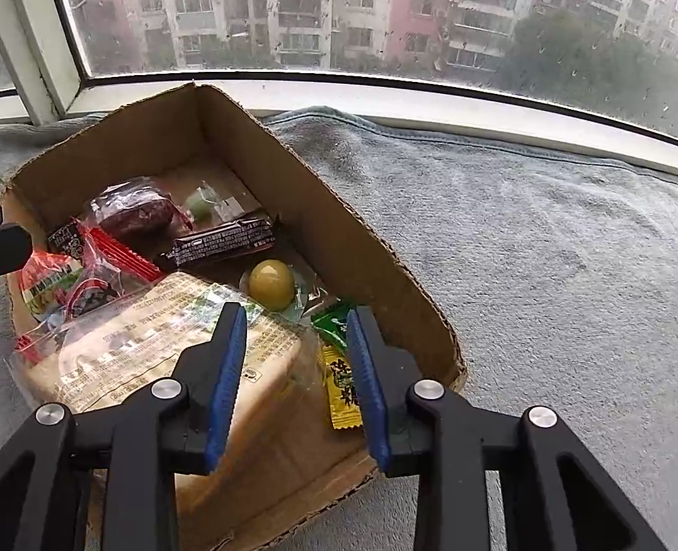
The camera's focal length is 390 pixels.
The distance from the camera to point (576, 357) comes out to 0.220 metres.
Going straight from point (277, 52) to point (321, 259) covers 0.199 metres.
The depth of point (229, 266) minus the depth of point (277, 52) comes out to -0.067 metres.
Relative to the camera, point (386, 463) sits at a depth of 0.072 metres.
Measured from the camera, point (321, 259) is 0.225 metres away.
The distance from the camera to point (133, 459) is 0.057 metres.
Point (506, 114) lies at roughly 0.317 metres from the camera.
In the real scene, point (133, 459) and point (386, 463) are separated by 0.048 metres, point to point.
